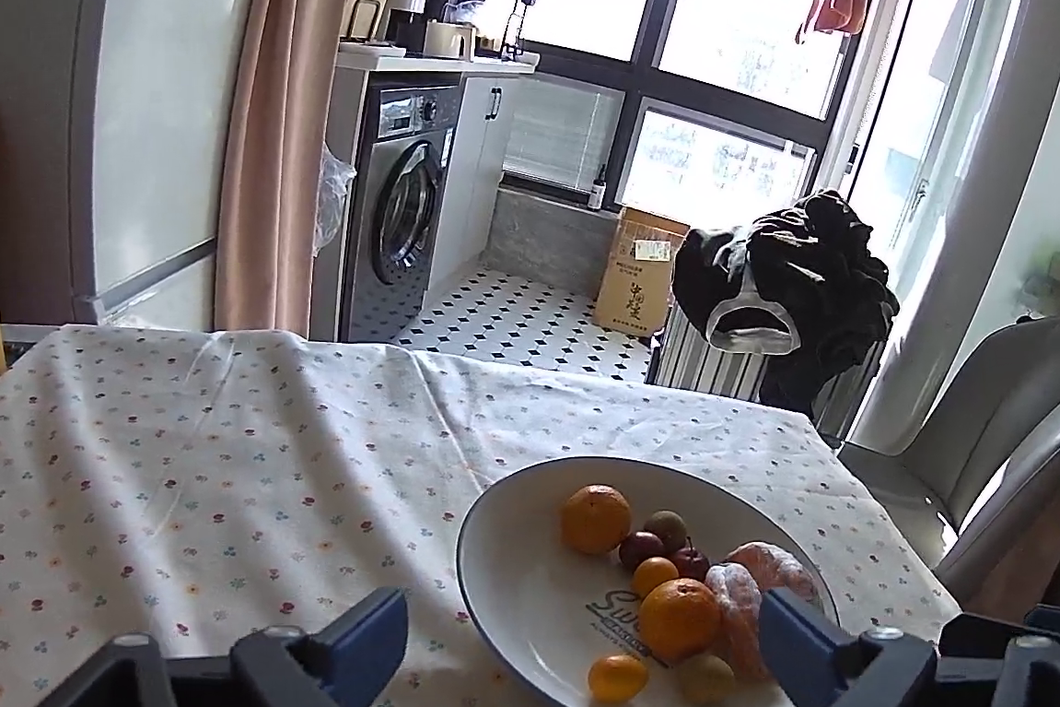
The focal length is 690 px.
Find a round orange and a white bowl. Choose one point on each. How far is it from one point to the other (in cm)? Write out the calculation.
Round orange: at (677, 612), depth ≈ 33.3 cm
White bowl: at (554, 608), depth ≈ 35.5 cm
Offset across the image ≈ 6.2 cm
Depth offset = 35.5 − 33.3 = 2.2 cm
Distance = √(offset across the image² + depth offset²) = √(6.2² + 2.2²) = 6.6 cm
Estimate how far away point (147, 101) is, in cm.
77.5
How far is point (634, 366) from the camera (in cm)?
241.6
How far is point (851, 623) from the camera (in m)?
0.404
